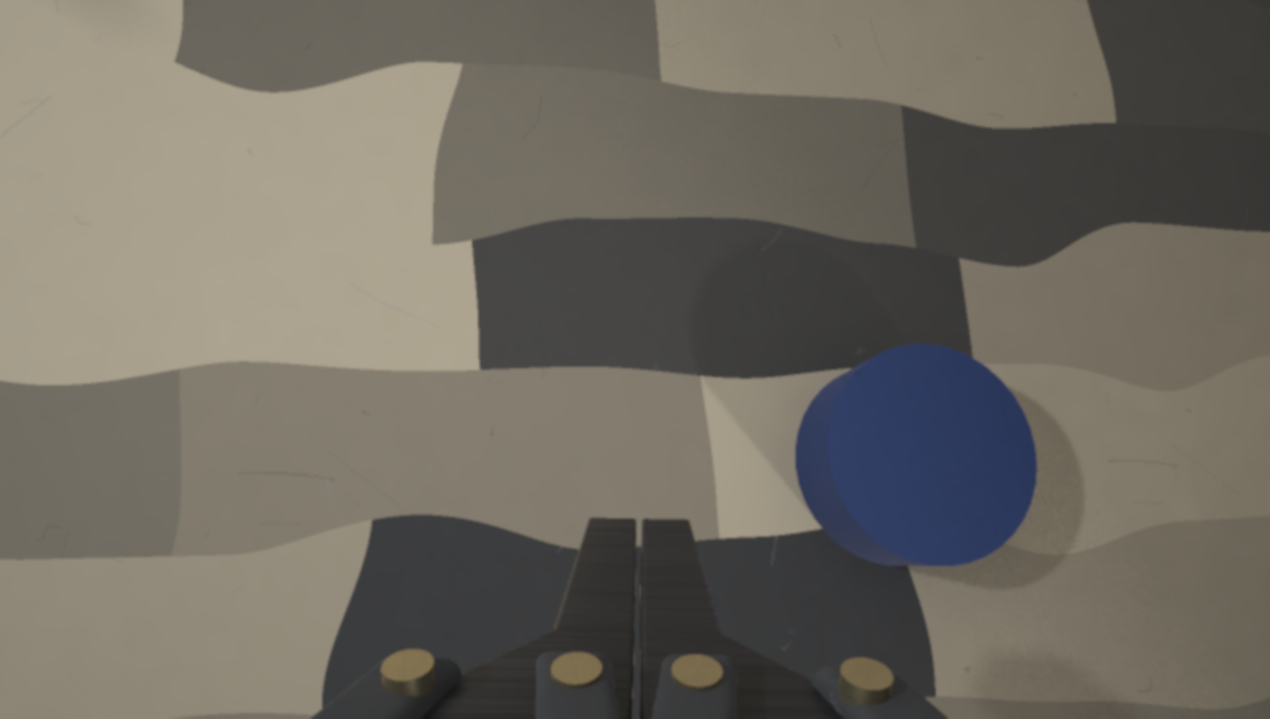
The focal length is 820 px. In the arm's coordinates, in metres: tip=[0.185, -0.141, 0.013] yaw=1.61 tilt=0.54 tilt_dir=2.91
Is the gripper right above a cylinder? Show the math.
Cylinder: pixel (917, 459)
Spot straight below the gripper: (578, 557)
Gap right in the image ~ 0.077 m
Gap up in the image ~ 0.024 m
Image right, in the arm's axes = (cos(yaw), sin(yaw)) = (cos(1.61), sin(1.61)) = (-0.039, 0.999)
Image up, in the arm's axes = (-sin(yaw), cos(yaw)) = (-0.999, -0.039)
Move = gap right * image right + gap up * image up = 0.077 * (-0.039, 0.999) + 0.024 * (-0.999, -0.039) = (-0.027, 0.076) m
Target = tip + move = (0.185, -0.141) + (-0.027, 0.076) = (0.158, -0.065) m
Length of the move = sqrt((-0.027)**2 + 0.076**2) = 0.081 m
Lined up (within 0.02 m)? 0.081 >= 0.02, so no
